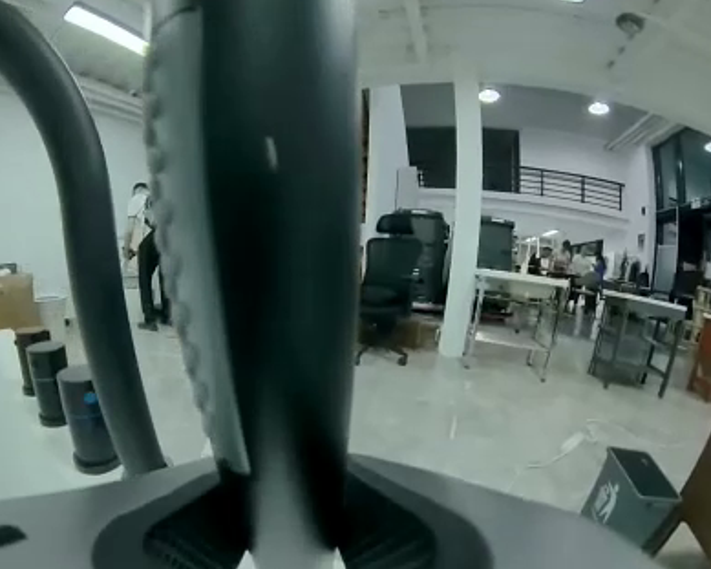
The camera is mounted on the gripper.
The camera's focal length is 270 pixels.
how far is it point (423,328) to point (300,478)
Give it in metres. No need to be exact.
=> approximately 2.78 metres
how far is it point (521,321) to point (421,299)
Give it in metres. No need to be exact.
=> approximately 1.06 metres
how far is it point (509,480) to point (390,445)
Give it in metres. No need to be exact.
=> approximately 0.55 metres
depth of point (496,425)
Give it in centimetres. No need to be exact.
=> approximately 141 centimetres
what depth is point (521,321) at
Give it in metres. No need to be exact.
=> approximately 2.70 metres
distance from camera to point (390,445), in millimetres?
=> approximately 1161 millimetres
